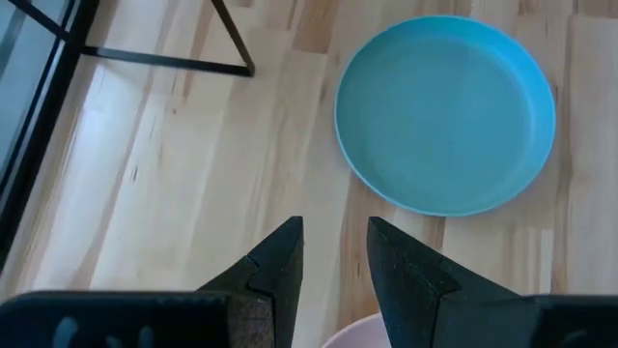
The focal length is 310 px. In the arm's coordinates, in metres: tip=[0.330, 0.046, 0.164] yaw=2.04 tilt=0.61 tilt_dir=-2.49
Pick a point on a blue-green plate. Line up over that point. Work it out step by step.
Blue-green plate: at (444, 114)
Going straight down, the gripper lands at: (348, 246)
Offset right in the picture ≈ 0.093 m
Offset up in the picture ≈ 0.120 m
Picture right, in the arm's axes = (cos(yaw), sin(yaw)) = (cos(2.04), sin(2.04)) = (-0.452, 0.892)
Picture up, in the arm's axes = (-sin(yaw), cos(yaw)) = (-0.892, -0.452)
Move = offset right · picture right + offset up · picture up = 0.093 · (-0.452, 0.892) + 0.120 · (-0.892, -0.452) = (-0.149, 0.029) m
Goal = tip + move = (0.330, 0.046) + (-0.149, 0.029) = (0.181, 0.075) m
Length of the move = √((-0.149)² + 0.029²) = 0.152 m
Lined up before moving (within 0.02 m)? 0.152 ≥ 0.02, so no
